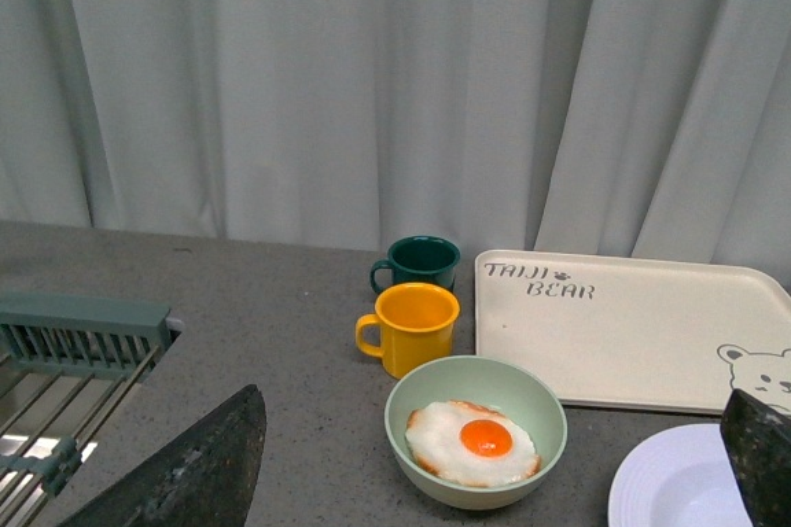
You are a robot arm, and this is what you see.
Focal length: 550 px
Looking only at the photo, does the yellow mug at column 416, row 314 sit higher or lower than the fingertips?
Higher.

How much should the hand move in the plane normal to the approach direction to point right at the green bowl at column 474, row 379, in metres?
Right: 0.02 m / down: 0.22 m.

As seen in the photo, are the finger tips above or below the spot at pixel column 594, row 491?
Above.

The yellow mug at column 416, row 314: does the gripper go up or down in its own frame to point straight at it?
Down.

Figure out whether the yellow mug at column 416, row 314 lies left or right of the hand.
Left.

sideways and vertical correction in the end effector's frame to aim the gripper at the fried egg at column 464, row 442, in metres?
Right: 0.01 m / down: 0.24 m.

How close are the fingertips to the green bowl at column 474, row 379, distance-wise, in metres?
Approx. 0.37 m.

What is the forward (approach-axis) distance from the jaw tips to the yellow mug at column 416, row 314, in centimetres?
Approx. 38 cm.

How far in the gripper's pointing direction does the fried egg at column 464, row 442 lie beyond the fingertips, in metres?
Approx. 0.24 m.

